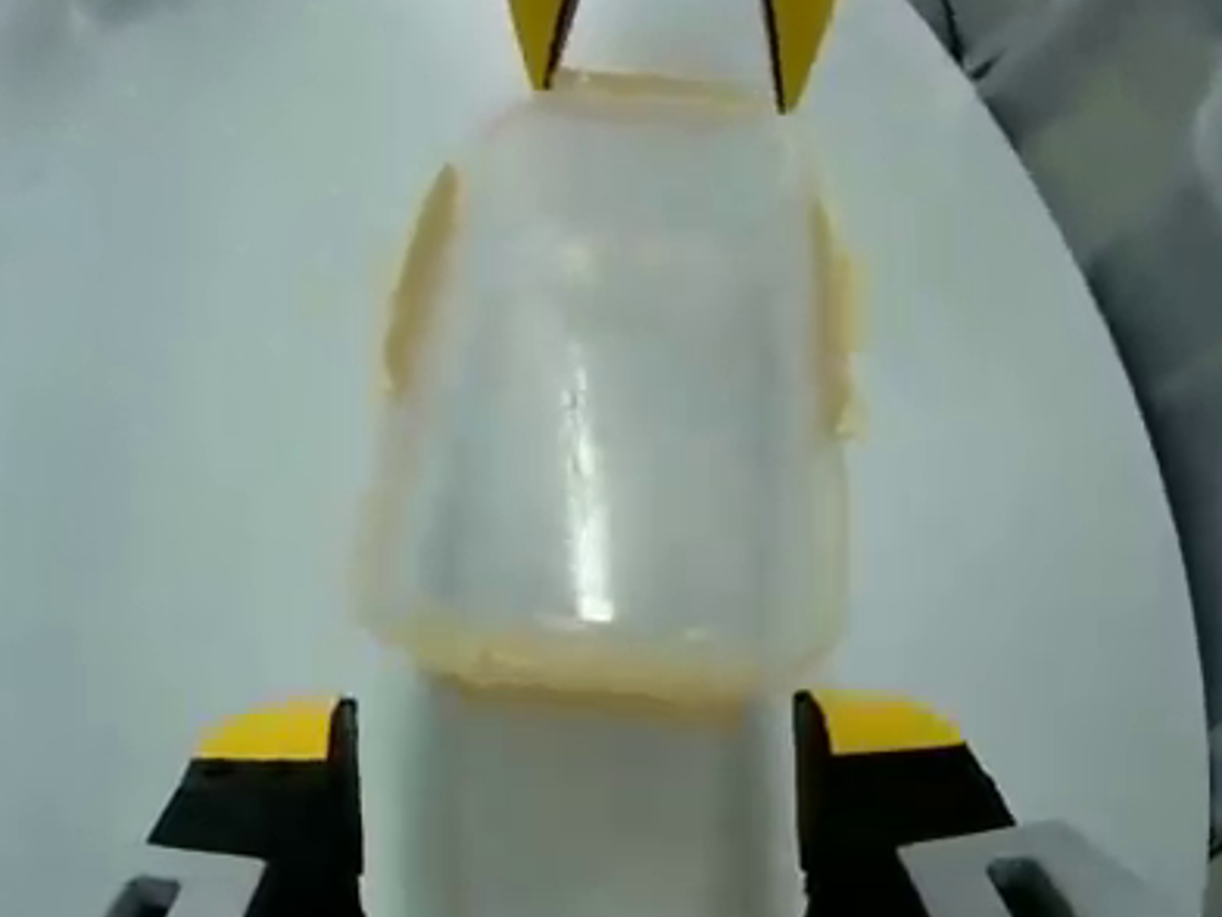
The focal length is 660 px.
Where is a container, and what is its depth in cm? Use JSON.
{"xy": [606, 506], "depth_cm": 21.3}
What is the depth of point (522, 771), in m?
0.176
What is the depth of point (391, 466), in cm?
22.1
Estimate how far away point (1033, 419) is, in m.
0.224
